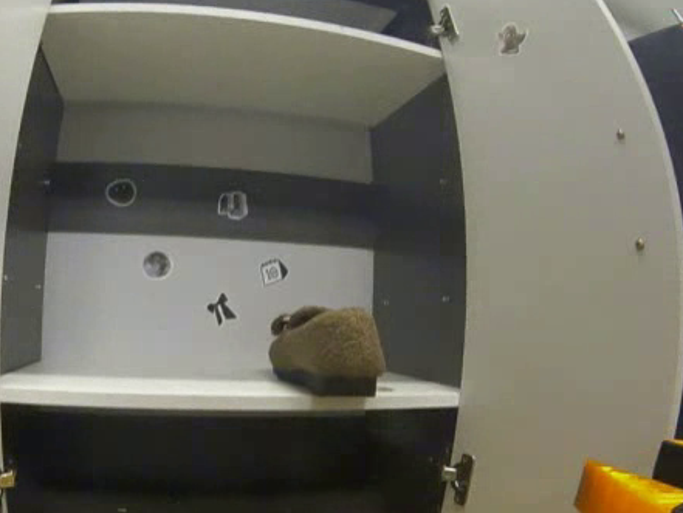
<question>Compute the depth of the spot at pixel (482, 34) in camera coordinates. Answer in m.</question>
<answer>approx. 0.494 meters</answer>
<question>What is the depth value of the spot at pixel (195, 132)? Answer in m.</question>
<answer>approx. 0.671 meters</answer>
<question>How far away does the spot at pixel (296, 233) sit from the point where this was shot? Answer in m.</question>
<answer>approx. 0.706 meters</answer>
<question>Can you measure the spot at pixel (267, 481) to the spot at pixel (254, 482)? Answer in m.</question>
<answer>approx. 0.019 meters</answer>
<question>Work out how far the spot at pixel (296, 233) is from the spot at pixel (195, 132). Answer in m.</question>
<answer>approx. 0.219 meters</answer>
